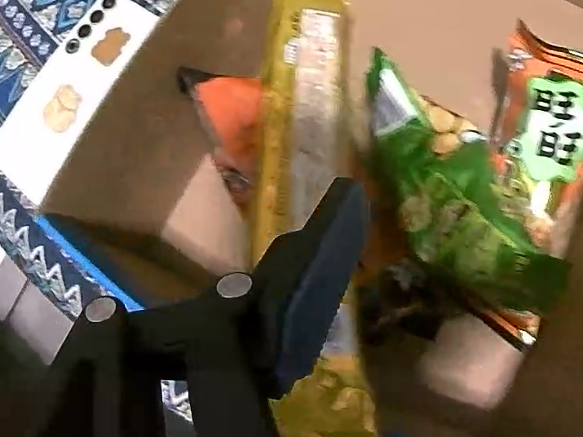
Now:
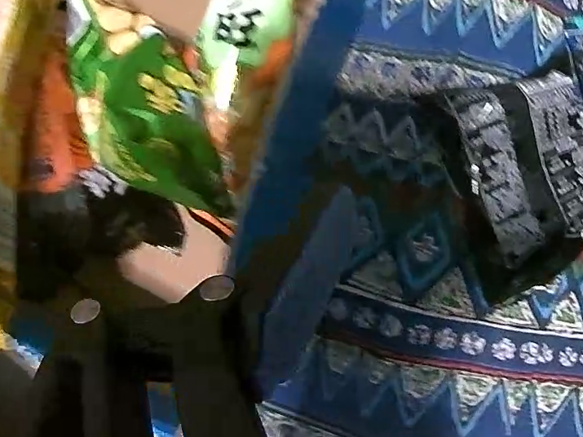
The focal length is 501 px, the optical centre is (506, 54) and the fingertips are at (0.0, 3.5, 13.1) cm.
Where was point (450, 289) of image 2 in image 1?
out of view
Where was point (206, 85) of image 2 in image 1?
[526, 194]
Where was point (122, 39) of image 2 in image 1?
[444, 140]
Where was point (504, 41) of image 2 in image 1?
out of view
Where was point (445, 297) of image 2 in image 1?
out of view
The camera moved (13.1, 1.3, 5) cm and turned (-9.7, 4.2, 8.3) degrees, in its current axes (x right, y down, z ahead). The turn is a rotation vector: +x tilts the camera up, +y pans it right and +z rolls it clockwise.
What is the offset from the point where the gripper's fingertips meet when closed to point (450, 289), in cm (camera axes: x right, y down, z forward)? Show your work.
Match in image 1: out of view, so can't triangulate
Estimated depth ≈ 22.0 cm
Right of the camera ≈ -2.7 cm
Down from the camera ≈ 11.2 cm
Offset = (right, down, depth) - fingertips = (-2.7, 11.2, 22.0) - (0.0, 3.5, 13.1) = (-2.7, 7.7, 8.9) cm
Between the fingers? no
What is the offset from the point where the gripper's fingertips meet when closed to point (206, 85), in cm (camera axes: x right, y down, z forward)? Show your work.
Match in image 1: (526, 194)
Lens distortion: too large to triangulate
Estimated depth ≈ 19.2 cm
Right of the camera ≈ -13.2 cm
Down from the camera ≈ 1.4 cm
Offset = (right, down, depth) - fingertips = (-13.2, 1.4, 19.2) - (0.0, 3.5, 13.1) = (-13.2, -2.1, 6.1) cm
Between the fingers? no
